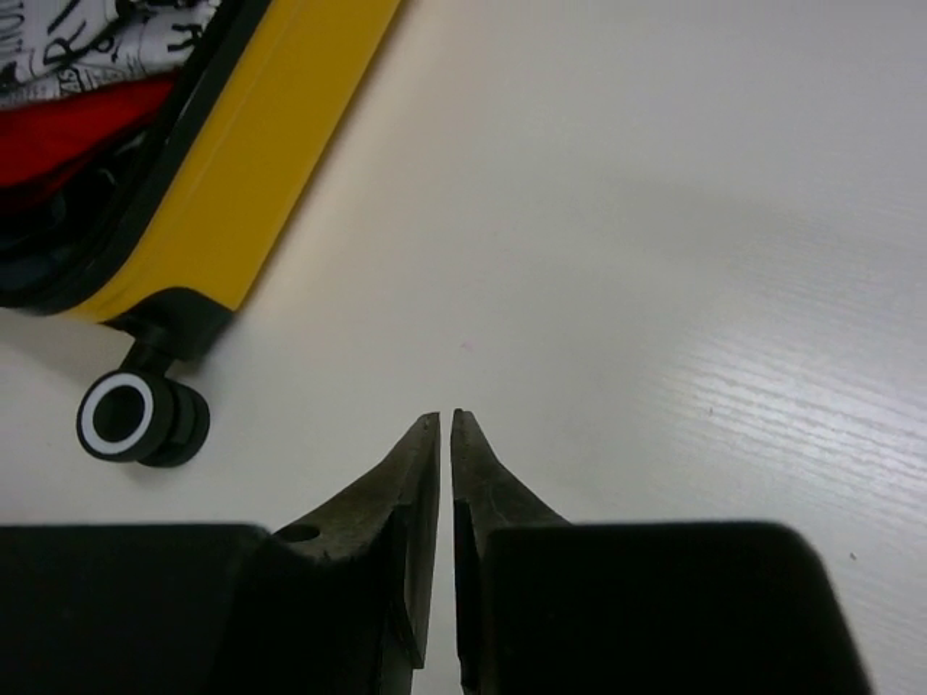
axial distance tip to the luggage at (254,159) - 216 millimeters
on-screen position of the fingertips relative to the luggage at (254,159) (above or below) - below
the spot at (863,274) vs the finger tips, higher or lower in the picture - higher
